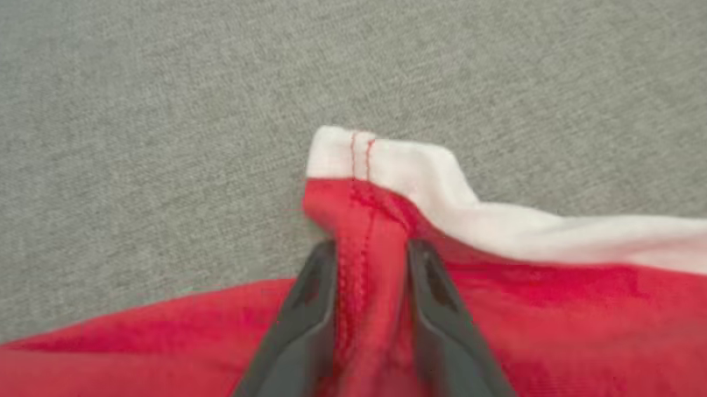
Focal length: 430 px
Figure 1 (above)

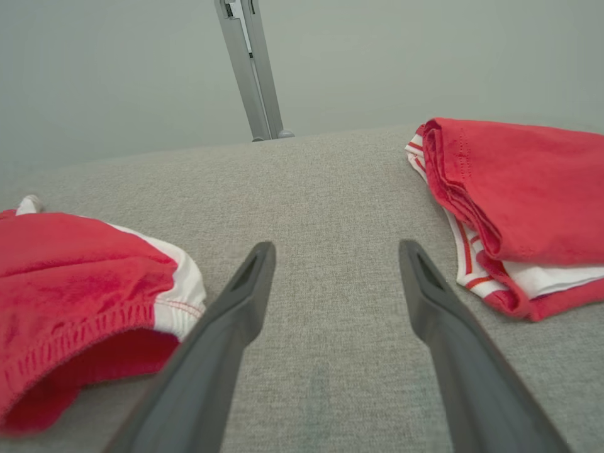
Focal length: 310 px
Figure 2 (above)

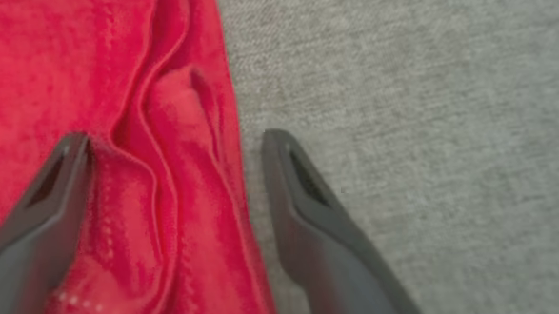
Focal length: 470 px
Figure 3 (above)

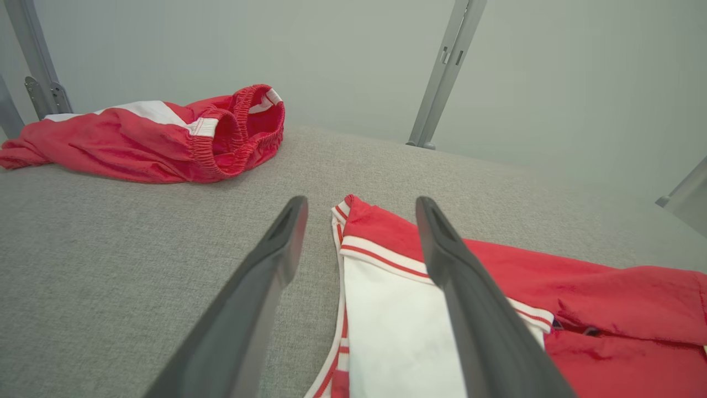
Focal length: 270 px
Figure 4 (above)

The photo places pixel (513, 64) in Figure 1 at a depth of 5 inches.
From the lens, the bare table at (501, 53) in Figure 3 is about 4 inches away.
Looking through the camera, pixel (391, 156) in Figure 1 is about 4 inches away.
